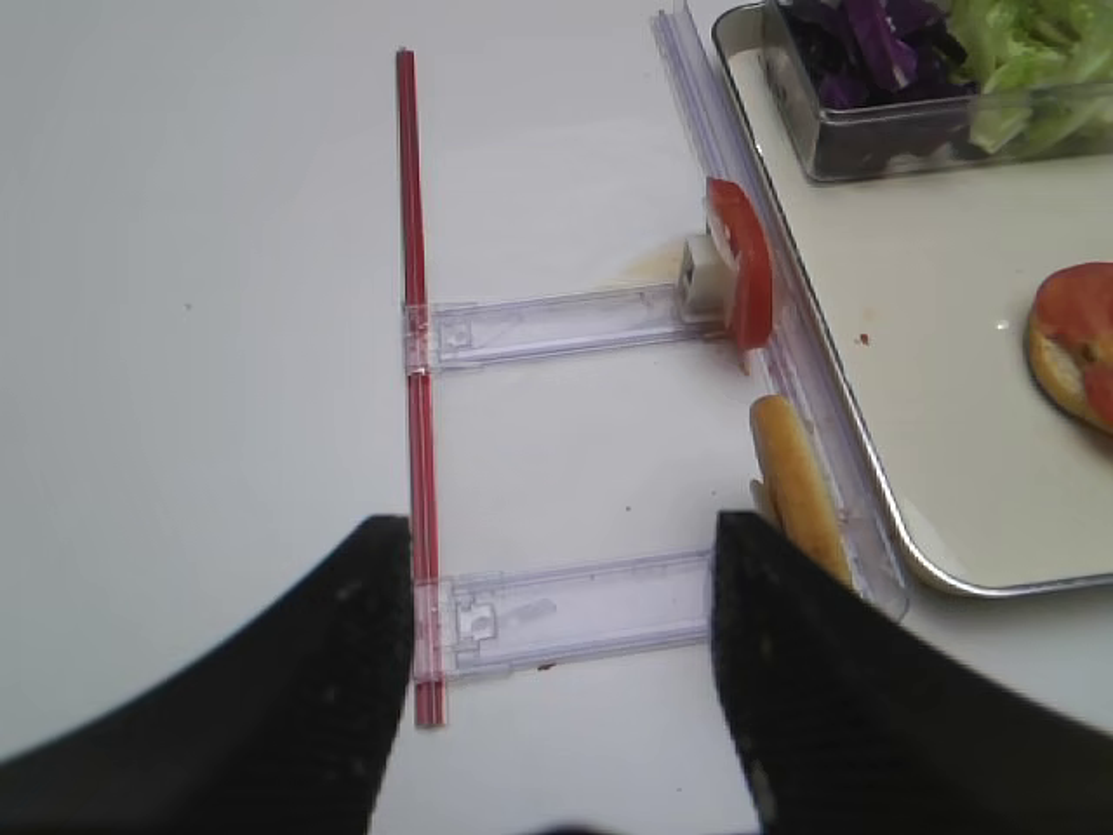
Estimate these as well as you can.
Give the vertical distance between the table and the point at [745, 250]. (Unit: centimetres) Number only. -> 5.7
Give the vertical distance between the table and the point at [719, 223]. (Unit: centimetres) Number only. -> 5.3
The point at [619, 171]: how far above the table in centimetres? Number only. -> 0.0
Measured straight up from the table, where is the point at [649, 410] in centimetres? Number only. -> 0.0
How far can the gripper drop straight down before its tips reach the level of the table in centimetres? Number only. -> 21.4
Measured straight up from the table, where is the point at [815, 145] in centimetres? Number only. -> 2.3
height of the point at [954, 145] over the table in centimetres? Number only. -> 1.7
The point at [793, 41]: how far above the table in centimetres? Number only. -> 4.5
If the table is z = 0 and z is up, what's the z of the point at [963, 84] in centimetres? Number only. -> 3.1
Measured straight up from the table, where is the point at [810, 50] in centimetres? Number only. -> 3.3
